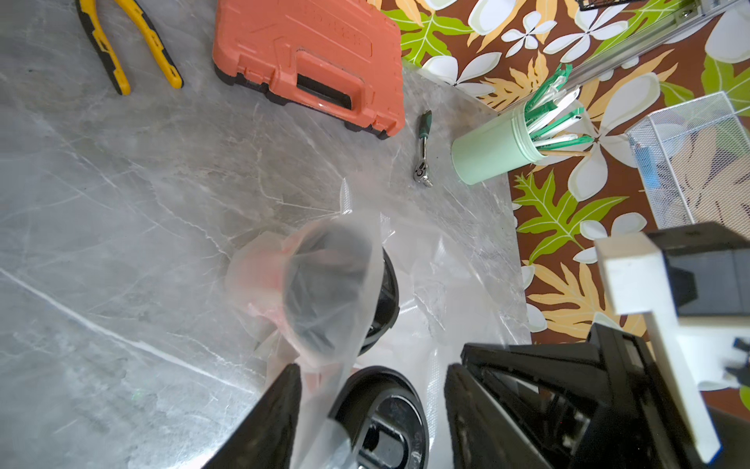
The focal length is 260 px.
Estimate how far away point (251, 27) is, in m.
0.298
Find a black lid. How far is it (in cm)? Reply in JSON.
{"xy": [381, 421], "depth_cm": 17.2}
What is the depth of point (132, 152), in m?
0.264
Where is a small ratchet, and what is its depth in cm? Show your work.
Pixel: (424, 150)
Endpoints: (422, 115), (422, 183)
Span in pixels = 183 − 115 = 68 px
True span ≈ 13.7 cm
Depth = focal length × true span / span in pixels = 260 × 13.7 / 68 = 52.4 cm
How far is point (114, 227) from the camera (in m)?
0.248
